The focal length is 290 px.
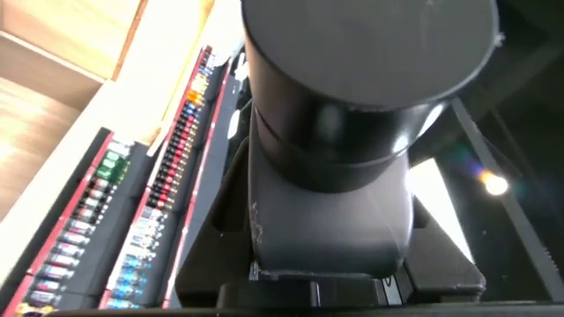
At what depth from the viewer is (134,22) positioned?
646 mm

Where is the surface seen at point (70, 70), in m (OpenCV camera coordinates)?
(-0.541, -0.222, 0.725)

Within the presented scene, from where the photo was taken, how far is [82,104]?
31.71 inches

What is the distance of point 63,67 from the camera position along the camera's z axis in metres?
0.719

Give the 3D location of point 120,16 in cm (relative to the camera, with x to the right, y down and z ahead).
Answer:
(-36.2, -31.5, 63.7)

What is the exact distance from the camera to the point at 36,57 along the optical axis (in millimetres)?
699

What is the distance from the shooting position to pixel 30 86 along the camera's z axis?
764 millimetres

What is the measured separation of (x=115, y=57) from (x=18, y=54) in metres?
0.229

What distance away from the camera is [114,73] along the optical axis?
0.730 m

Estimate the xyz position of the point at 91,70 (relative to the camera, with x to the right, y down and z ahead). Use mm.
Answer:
(-491, -224, 732)

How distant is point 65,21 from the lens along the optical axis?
64.5cm

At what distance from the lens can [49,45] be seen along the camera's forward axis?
0.685 metres

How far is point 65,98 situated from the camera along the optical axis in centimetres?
79.2
